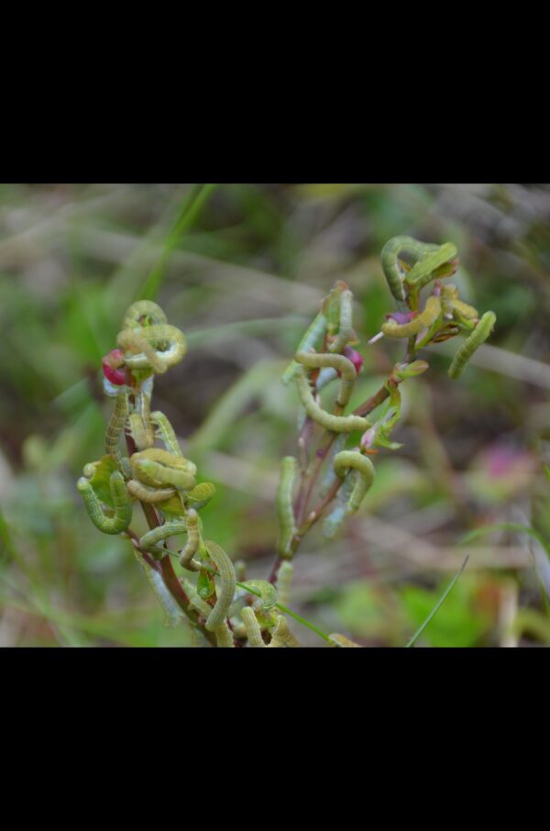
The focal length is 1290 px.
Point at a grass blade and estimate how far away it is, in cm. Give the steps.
Position in the image: (438, 603)
Edges: (408, 648), (468, 554)
Apparent size = √((468 - 408)² + (648 - 554)²) = 112 px
Actual size ≈ 2.3 cm
Distance = focal length · actual size / apparent size = 1290 · 2.3 / 112 = 26.5 cm
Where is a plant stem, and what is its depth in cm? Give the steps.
Position in the image: (166, 565)
Edges: (126, 437), (214, 646)
Apparent size = √((214 - 126)² + (646 - 437)²) = 227 px
Actual size ≈ 4.3 cm
Distance = focal length · actual size / apparent size = 1290 · 4.3 / 227 = 24.4 cm
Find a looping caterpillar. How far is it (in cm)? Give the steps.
Position in the image: (286, 505)
Edges: (284, 556), (288, 456)
Apparent size = √((288 - 284)² + (556 - 456)²) = 100 px
Actual size ≈ 2.1 cm
Distance = focal length · actual size / apparent size = 1290 · 2.1 / 100 = 27.1 cm
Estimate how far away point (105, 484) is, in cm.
23.8
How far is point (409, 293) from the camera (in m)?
0.244
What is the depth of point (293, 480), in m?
0.268
